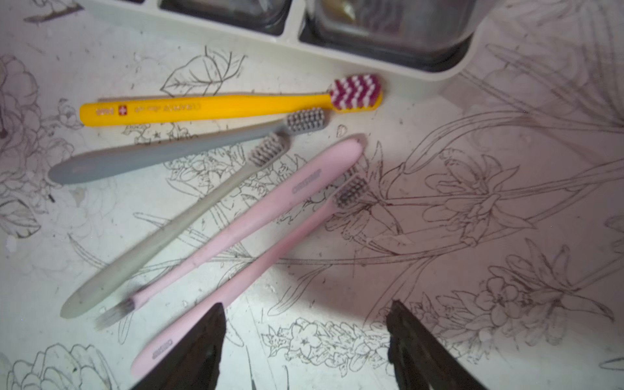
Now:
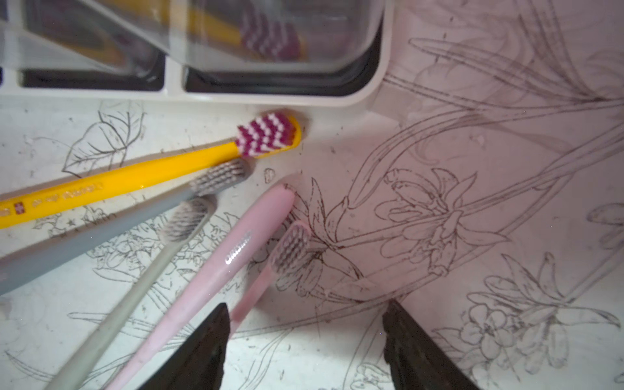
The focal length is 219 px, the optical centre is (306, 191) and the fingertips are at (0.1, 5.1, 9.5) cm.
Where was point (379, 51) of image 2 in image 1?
[468, 46]
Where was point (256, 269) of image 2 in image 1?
[311, 208]
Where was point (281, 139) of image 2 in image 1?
[371, 96]
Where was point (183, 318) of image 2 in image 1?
[241, 234]
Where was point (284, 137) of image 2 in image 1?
[373, 96]
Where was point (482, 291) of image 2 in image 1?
[502, 266]
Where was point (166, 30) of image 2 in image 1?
out of view
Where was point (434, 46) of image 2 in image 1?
[506, 54]
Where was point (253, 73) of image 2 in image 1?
[360, 38]
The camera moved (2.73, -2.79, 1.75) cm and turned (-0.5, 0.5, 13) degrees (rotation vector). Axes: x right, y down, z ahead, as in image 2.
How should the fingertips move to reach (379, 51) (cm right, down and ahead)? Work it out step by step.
Match in image 1: (468, 46)
Lens distortion: small
Without the rotation = (468, 46) rotated by (0.5, -0.5, -13) degrees = (429, 11)
Shift in x = 429 − 379 = 50 px
Pixels from centre = 429 − 306 = 123 px
Depth = (focal length × move right − pixels from centre × move ahead) ÷ shift = (219 × 2.73 − 123 × 1.75) ÷ 50 = (597.87 − 215.25) ÷ 50 = 382.62 ÷ 50 = 7.7 cm
Right of the camera ≈ 2.6 cm
Down from the camera ≈ -4.5 cm
From the fingertips = (right, down, depth) − fingertips = (2.6, -4.5, 7.7) − (0.1, 5.1, 9.5) = (2.5, -9.6, -1.8) cm
Between the fingers? no
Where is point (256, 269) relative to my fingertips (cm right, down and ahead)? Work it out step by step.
Match in image 1: (311, 208)
Lens distortion: small
Without the rotation = (311, 208) rotated by (0.5, -0.5, -13) degrees = (313, 205)
Shift in y = 205 − 269 = -64 px
Pixels from centre = 205 − 191 = 14 px
Depth = (focal length × move down − pixels from centre × move ahead) ÷ shift = (219 × (-2.79) − 14 × 1.75) ÷ (-64) = (-611.01 − 24.5) ÷ (-64) = -635.51 ÷ (-64) = 9.9 cm
Right of the camera ≈ -2.3 cm
Down from the camera ≈ 3.3 cm
From the fingertips = (right, down, depth) − fingertips = (-2.3, 3.3, 9.9) − (0.1, 5.1, 9.5) = (-2.4, -1.8, 0.4) cm
Between the fingers? maybe
